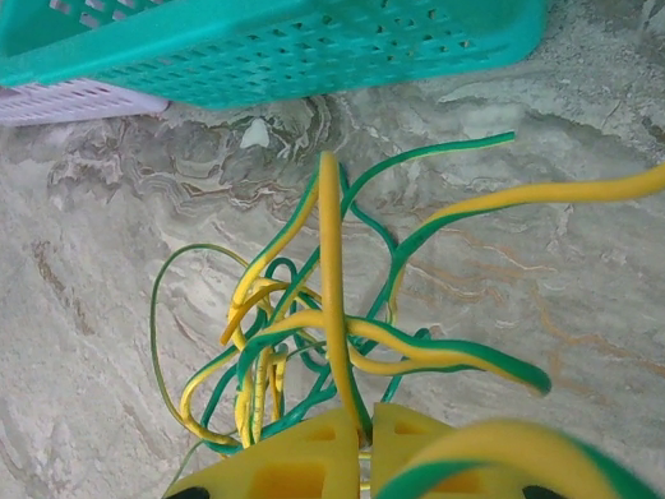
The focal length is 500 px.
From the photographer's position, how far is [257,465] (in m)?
0.071

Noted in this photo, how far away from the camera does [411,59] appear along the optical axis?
19.0 cm

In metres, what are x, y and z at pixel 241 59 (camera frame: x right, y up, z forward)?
(-0.036, 0.077, 0.202)

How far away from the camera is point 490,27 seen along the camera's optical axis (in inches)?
6.38

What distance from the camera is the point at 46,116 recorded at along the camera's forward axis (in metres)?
0.399

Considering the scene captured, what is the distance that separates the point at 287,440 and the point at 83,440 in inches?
10.75

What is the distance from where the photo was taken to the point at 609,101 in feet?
0.566

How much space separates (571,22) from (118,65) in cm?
16.9

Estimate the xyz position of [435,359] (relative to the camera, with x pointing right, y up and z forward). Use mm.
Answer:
(21, -23, 102)

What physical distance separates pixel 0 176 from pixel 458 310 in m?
0.453

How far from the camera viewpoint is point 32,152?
0.437m

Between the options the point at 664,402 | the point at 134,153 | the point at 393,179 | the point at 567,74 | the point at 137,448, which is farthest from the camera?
the point at 134,153

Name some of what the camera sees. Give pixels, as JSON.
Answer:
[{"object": "yellow cable", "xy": [332, 282]}]

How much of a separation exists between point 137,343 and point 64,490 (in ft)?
0.317

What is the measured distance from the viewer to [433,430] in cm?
8.0

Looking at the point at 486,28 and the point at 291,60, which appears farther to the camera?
the point at 291,60

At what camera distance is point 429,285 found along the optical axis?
0.196m
